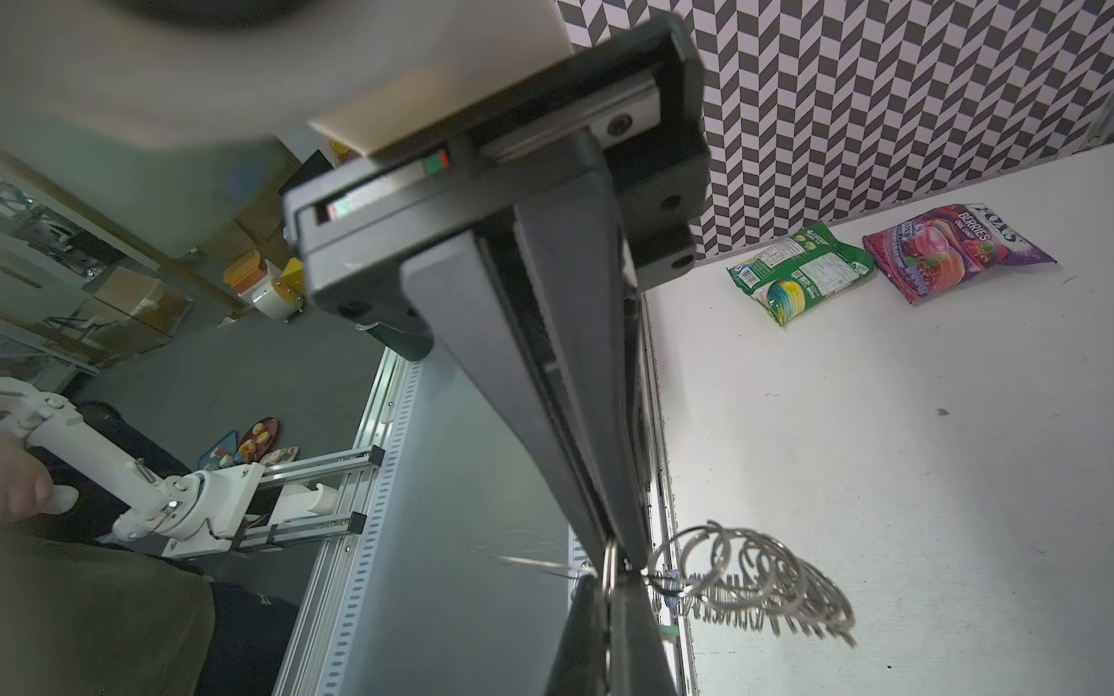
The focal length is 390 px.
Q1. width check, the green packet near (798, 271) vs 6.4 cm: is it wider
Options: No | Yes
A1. Yes

